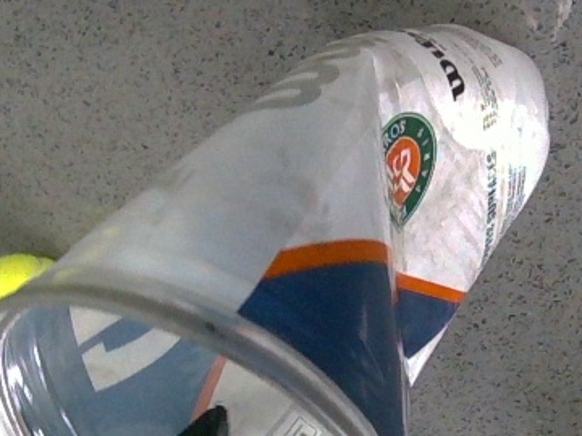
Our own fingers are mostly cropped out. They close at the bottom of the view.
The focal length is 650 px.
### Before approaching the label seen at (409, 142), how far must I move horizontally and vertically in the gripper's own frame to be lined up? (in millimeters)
Right 1 mm and up 23 mm.

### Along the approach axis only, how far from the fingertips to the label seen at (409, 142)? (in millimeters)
78 mm.

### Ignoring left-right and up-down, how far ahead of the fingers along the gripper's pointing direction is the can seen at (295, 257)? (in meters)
0.011 m.

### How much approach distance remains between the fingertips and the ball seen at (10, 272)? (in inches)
9.9 in.

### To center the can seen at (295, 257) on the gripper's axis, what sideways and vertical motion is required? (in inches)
Left 0.8 in and up 1.0 in.

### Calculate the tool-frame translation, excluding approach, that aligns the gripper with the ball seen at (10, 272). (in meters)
Left 0.214 m and down 0.102 m.

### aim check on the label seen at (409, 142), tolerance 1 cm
Nope.

